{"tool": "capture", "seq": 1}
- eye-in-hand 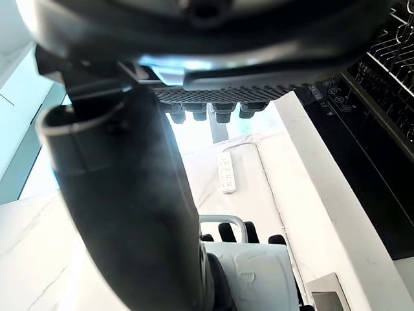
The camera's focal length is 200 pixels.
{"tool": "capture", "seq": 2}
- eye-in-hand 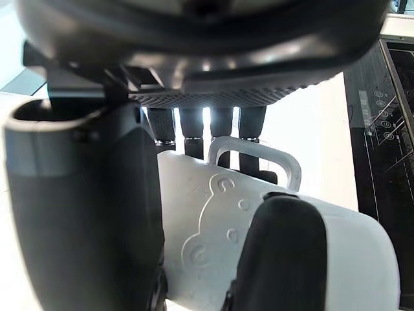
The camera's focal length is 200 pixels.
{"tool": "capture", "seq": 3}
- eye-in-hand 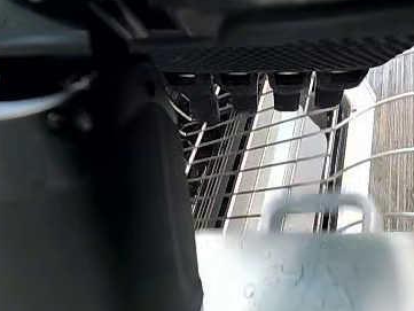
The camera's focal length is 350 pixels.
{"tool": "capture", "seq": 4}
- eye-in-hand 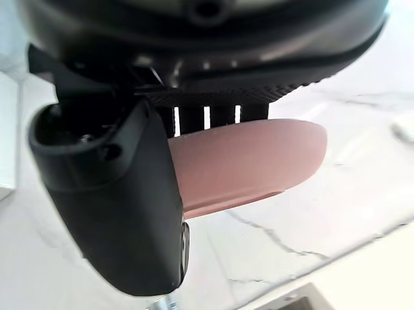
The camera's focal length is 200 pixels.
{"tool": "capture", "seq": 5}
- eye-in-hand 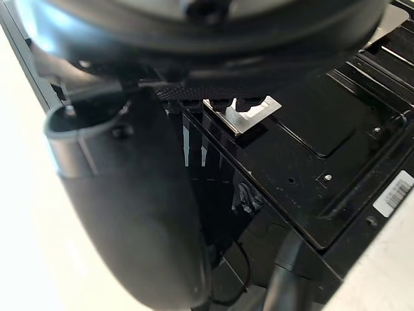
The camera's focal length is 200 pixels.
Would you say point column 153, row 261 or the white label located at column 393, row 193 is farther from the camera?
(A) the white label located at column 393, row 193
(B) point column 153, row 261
(A) the white label located at column 393, row 193
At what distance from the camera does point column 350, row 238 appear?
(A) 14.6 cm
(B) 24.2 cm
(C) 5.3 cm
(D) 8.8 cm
(A) 14.6 cm
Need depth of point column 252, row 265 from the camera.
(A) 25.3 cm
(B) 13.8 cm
(B) 13.8 cm
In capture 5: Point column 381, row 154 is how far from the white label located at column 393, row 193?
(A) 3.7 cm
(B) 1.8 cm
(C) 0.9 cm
(A) 3.7 cm
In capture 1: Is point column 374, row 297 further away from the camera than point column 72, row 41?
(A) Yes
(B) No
(A) Yes
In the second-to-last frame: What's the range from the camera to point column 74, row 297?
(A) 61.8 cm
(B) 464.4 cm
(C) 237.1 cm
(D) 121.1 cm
(A) 61.8 cm
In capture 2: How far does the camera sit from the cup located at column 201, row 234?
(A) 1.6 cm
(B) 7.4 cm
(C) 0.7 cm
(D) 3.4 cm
(B) 7.4 cm
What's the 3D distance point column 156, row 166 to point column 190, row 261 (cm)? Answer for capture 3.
2.1 cm.
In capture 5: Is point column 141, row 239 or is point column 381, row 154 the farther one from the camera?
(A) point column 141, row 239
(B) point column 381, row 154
(B) point column 381, row 154
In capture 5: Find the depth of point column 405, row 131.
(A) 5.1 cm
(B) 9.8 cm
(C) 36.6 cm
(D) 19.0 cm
(D) 19.0 cm
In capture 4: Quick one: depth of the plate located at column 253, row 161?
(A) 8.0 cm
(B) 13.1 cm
(A) 8.0 cm
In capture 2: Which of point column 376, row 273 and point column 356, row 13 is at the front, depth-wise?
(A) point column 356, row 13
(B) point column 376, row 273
(A) point column 356, row 13
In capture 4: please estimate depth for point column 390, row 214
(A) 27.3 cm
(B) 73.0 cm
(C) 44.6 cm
(C) 44.6 cm
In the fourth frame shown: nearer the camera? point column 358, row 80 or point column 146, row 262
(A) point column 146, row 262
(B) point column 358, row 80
(A) point column 146, row 262
